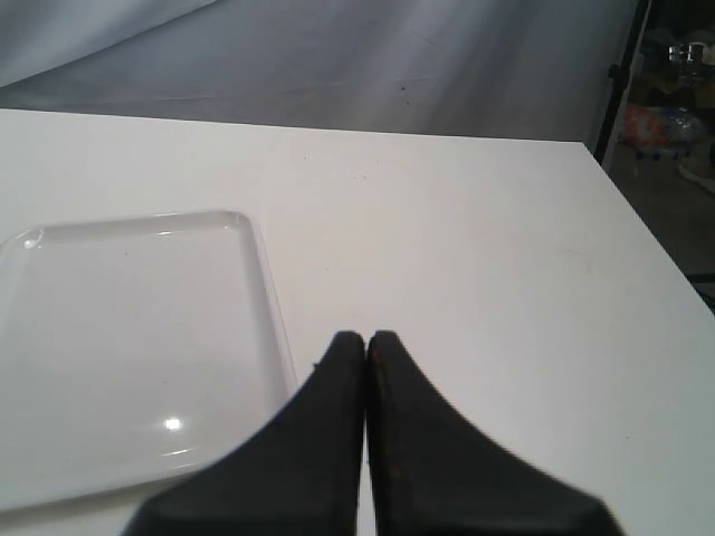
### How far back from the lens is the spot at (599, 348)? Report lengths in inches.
The camera is 15.6 inches from the spot at (599, 348).

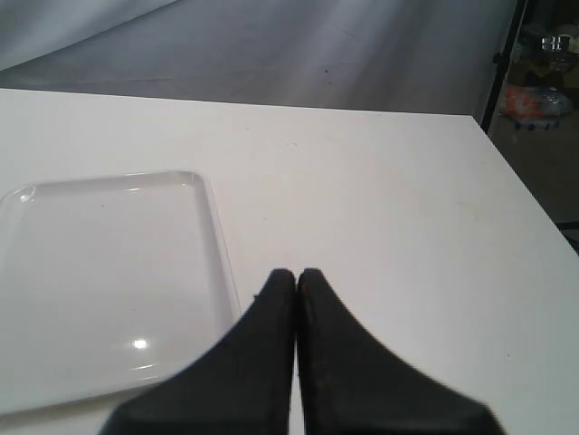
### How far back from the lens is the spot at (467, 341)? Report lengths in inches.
The camera is 13.5 inches from the spot at (467, 341).

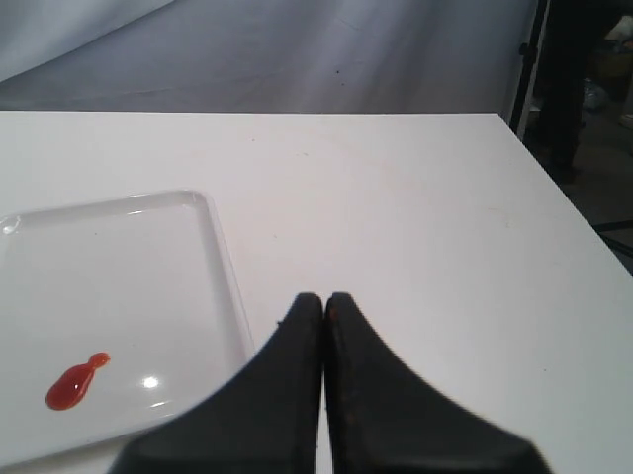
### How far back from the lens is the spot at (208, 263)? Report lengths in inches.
The camera is 16.2 inches from the spot at (208, 263).

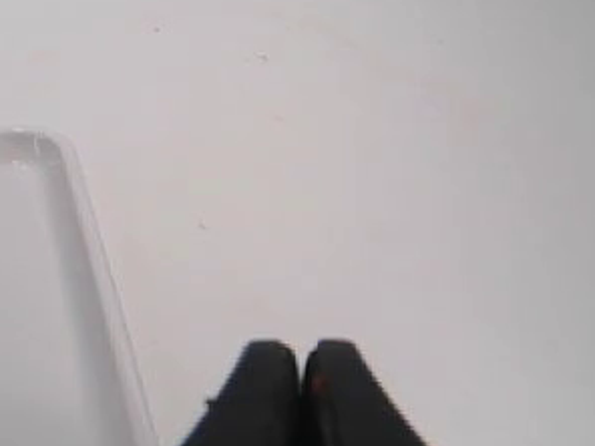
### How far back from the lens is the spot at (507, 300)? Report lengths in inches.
The camera is 16.4 inches from the spot at (507, 300).

